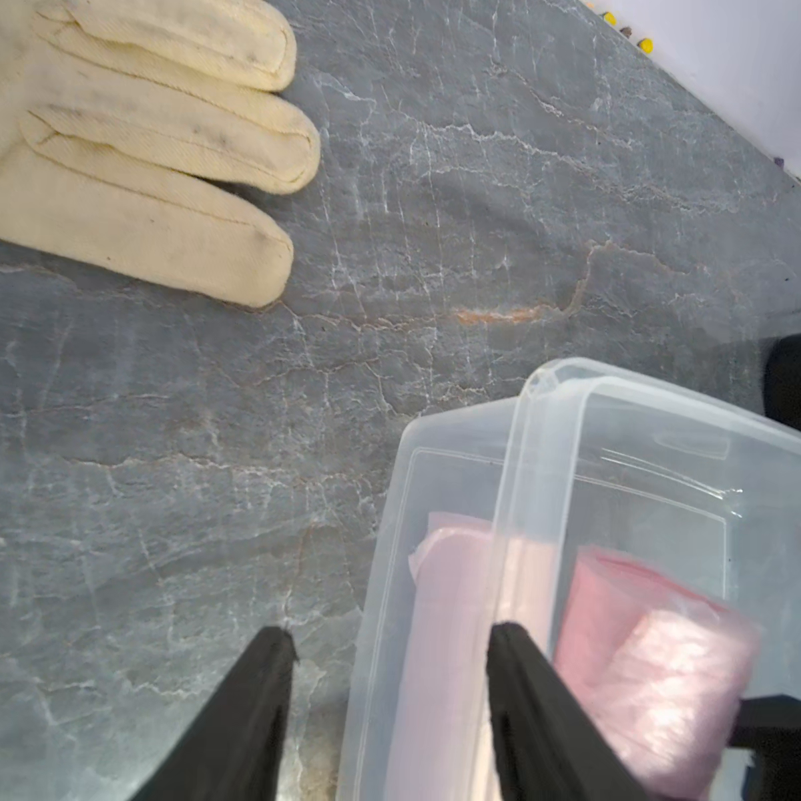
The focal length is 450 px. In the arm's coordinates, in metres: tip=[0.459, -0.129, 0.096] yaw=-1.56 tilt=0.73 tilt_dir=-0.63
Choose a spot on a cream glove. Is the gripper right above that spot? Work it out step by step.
Cream glove: at (12, 138)
Going straight down, the gripper lands at: (278, 562)
Error right in the image ≈ -0.083 m
Error up in the image ≈ 0.123 m
Image right, in the arm's axes = (cos(yaw), sin(yaw)) = (cos(-1.56), sin(-1.56)) = (0.011, -1.000)
Image up, in the arm's axes = (-sin(yaw), cos(yaw)) = (1.000, 0.011)
Move = error right * image right + error up * image up = -0.083 * (0.011, -1.000) + 0.123 * (1.000, 0.011) = (0.122, 0.084) m
Goal = tip + move = (0.459, -0.129) + (0.122, 0.084) = (0.581, -0.045) m
Length of the move = sqrt(0.122^2 + 0.084^2) = 0.148 m
Lined up (within 0.02 m)? 0.148 >= 0.02, so no
